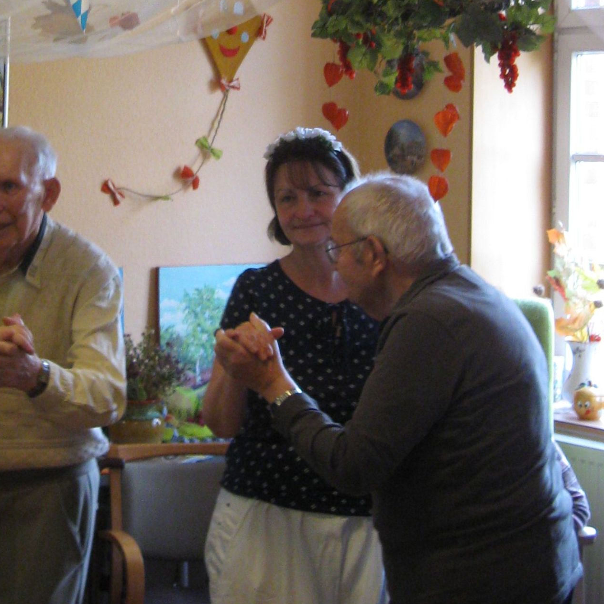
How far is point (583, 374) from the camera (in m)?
3.732
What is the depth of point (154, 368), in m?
3.500
